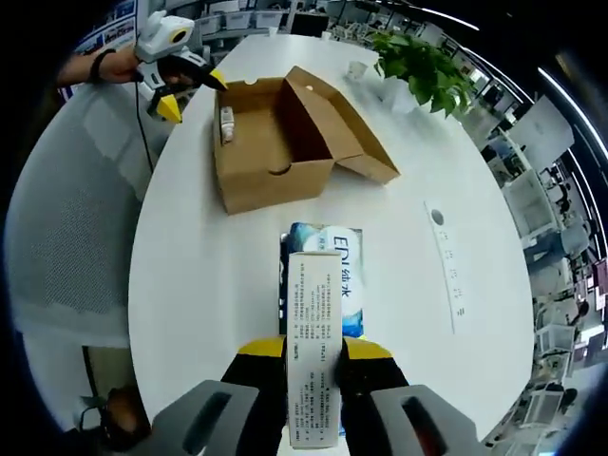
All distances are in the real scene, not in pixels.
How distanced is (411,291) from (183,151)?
1.673 ft

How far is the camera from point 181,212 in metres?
0.273

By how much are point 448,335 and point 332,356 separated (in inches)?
13.72

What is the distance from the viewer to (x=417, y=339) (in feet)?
0.923

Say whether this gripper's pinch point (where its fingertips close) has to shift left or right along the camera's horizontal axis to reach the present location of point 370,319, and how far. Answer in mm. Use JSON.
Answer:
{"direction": "right", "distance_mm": 74}

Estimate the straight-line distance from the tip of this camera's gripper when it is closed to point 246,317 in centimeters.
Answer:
16.0

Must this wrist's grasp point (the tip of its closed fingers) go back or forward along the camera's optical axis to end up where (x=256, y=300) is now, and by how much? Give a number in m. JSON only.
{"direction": "forward", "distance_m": 0.128}

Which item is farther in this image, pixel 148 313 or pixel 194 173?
pixel 194 173

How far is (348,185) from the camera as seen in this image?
1.177ft

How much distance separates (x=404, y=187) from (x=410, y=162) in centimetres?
10.5

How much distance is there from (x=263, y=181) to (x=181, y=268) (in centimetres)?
17.1

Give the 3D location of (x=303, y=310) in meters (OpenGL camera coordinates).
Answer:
(-0.005, -0.032, -0.095)

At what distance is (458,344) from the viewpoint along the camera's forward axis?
293 mm

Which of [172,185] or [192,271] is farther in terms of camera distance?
[172,185]

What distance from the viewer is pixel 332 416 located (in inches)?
2.99

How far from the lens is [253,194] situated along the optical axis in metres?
0.260

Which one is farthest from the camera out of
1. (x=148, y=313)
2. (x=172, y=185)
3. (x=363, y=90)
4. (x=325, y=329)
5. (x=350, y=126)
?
(x=363, y=90)

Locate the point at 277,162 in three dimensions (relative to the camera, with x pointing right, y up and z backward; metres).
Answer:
(-0.066, 0.148, -0.340)

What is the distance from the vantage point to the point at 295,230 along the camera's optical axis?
251 mm

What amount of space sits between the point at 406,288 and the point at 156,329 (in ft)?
1.312

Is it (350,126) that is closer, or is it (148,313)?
(148,313)

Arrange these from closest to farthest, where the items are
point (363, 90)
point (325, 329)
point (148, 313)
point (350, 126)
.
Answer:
point (325, 329) < point (148, 313) < point (350, 126) < point (363, 90)

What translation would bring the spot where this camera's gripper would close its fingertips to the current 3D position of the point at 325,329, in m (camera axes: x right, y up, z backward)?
(-0.006, 0.014, 0.036)

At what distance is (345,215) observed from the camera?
1.096 ft

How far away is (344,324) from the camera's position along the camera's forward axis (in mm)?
210

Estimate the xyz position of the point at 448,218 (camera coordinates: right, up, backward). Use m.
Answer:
(0.322, 0.063, -0.400)

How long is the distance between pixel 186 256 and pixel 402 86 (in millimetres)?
718
